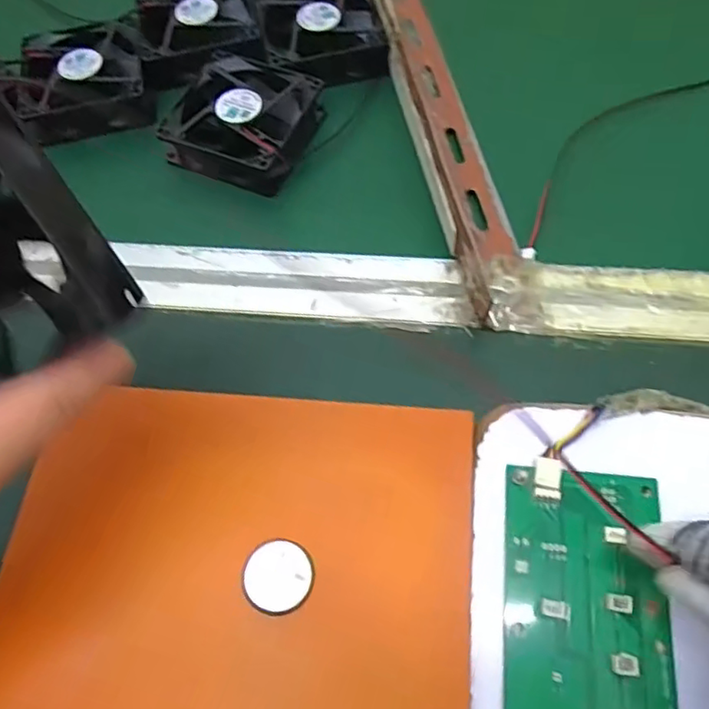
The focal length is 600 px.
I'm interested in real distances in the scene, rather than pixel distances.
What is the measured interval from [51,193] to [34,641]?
0.188 m

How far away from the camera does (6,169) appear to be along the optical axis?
165mm

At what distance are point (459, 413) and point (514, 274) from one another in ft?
0.308

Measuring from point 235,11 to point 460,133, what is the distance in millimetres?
184

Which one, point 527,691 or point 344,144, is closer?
point 527,691

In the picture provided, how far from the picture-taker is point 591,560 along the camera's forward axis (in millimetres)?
254

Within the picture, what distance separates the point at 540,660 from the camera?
0.787 feet

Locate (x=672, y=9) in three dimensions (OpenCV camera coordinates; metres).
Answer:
(0.274, -0.297, 0.520)

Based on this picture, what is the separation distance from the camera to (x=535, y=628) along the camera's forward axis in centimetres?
24.5

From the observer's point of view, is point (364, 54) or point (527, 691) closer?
point (527, 691)

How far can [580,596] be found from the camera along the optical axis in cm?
24.9

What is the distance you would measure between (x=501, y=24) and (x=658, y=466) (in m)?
0.436

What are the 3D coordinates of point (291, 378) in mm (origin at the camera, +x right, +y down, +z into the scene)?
(-34, 13, 333)

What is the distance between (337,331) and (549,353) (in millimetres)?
113

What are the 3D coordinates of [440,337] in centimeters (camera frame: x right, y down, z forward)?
(4.6, -0.9, 32.7)

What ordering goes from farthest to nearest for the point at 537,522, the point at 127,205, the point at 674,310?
the point at 127,205, the point at 674,310, the point at 537,522

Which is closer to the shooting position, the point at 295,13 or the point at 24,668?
the point at 24,668

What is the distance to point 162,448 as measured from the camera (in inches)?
10.44

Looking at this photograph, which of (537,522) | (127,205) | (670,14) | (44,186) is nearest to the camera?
(44,186)

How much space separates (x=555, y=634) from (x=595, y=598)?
0.075ft

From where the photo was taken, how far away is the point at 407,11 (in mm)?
431

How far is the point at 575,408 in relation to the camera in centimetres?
28.5

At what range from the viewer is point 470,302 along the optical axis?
326 millimetres
